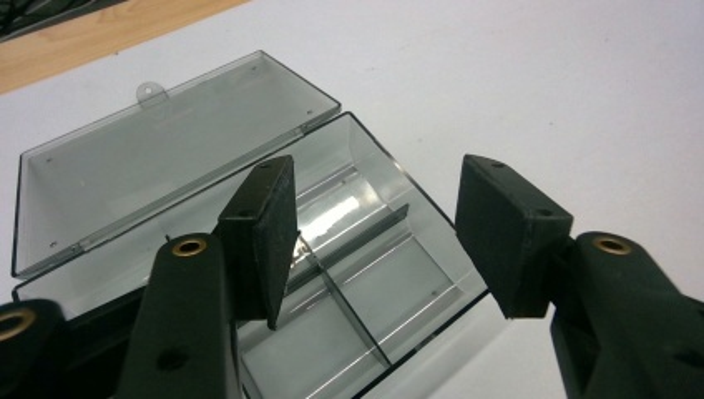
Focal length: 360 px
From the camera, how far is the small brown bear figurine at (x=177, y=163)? I can't spot any small brown bear figurine.
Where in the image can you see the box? (x=366, y=281)
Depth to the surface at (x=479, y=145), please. 0.259 m.
